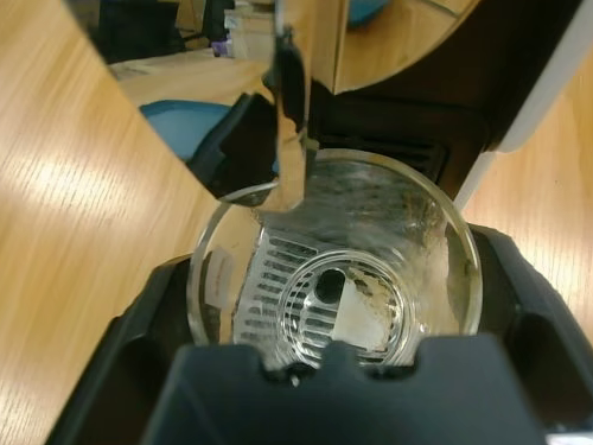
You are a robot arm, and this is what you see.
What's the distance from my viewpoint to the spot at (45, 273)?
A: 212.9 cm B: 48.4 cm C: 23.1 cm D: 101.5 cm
C
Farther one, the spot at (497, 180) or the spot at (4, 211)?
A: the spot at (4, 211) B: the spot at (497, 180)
A
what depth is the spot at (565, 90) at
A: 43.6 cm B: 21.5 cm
B
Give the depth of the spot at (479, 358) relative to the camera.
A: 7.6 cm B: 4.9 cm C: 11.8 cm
B
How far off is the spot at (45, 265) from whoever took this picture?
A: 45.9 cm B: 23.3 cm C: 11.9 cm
B
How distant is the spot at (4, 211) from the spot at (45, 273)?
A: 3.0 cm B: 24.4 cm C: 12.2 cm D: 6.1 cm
D
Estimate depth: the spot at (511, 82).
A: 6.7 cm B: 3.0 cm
A
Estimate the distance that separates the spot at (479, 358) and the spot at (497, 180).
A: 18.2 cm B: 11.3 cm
A
